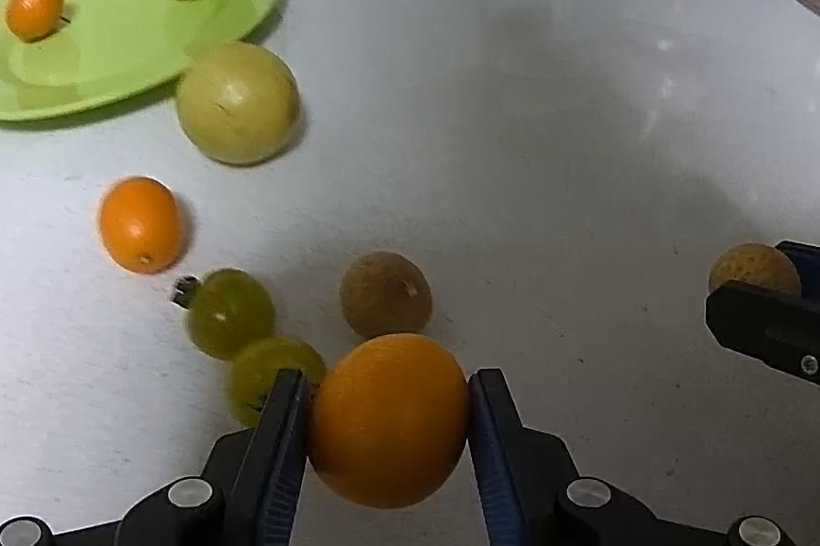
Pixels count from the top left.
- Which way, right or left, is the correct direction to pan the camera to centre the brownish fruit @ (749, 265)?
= right
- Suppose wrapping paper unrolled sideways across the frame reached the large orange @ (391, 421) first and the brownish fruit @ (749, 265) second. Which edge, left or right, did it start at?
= left
